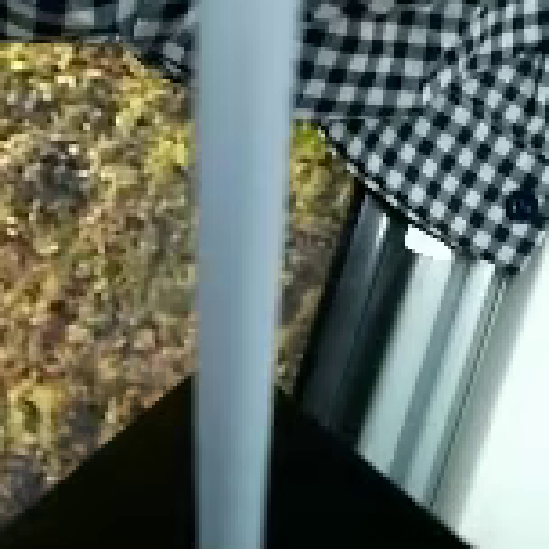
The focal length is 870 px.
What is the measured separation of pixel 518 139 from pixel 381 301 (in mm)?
76

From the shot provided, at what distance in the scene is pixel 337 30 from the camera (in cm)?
24.2

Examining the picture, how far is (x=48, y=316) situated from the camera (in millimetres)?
264

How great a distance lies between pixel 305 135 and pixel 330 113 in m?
0.030

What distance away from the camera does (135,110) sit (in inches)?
10.36

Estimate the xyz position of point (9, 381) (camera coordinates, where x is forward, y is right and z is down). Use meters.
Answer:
(0.261, -0.081, 0.033)

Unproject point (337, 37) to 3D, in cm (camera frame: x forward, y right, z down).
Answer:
(24.3, 1.8, -6.6)

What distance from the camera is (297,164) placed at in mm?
293

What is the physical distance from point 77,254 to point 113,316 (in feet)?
0.075

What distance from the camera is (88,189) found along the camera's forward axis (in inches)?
10.31

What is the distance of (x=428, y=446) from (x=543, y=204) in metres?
0.097

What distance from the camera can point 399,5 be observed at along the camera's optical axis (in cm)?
23.3

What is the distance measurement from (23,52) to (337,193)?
0.381ft

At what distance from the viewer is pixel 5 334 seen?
25.9 centimetres

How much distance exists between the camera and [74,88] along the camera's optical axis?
0.836ft

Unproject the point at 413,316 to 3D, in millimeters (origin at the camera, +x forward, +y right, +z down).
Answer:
(321, 50, 15)

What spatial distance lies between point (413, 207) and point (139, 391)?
0.113 metres

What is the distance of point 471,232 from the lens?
0.313m
